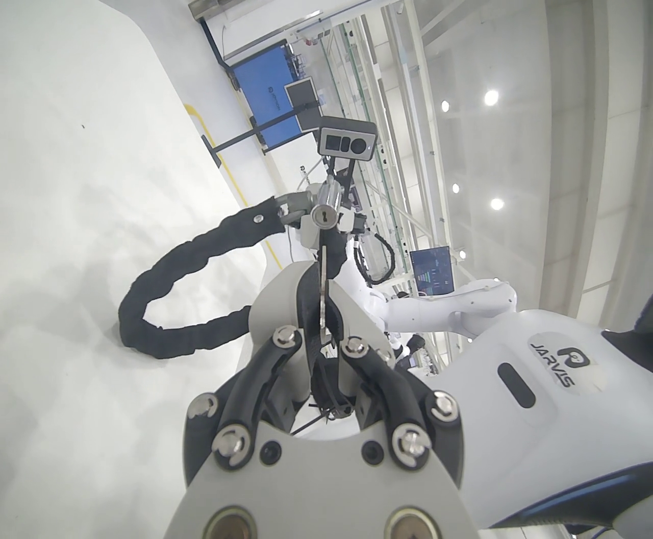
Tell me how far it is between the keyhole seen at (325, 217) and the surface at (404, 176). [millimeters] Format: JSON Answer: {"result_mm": 6311}
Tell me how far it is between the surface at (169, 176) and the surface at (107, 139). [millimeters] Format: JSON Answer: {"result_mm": 106}
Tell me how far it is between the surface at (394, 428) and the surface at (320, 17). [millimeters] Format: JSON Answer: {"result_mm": 4945}
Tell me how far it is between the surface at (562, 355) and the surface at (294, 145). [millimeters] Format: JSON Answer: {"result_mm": 4861}
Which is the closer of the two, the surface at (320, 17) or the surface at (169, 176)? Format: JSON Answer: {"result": "surface at (169, 176)"}
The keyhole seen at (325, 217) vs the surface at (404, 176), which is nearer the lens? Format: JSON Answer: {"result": "keyhole seen at (325, 217)"}
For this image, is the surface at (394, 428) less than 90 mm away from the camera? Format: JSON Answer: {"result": true}
